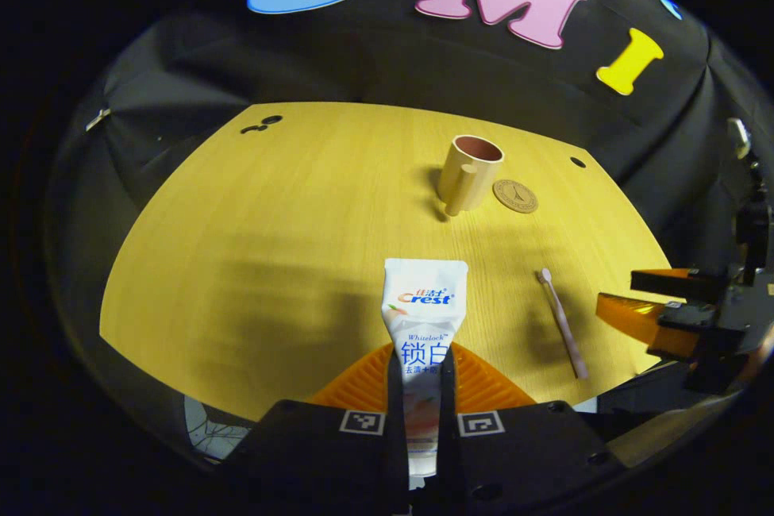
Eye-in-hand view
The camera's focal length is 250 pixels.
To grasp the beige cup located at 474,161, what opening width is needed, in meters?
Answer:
0.074 m
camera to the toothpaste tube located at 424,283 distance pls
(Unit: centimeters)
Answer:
12.8 cm
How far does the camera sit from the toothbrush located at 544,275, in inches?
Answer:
12.8 in
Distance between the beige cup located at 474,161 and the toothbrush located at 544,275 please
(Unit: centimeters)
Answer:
20.1 cm
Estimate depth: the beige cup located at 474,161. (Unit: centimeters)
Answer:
32.0 cm
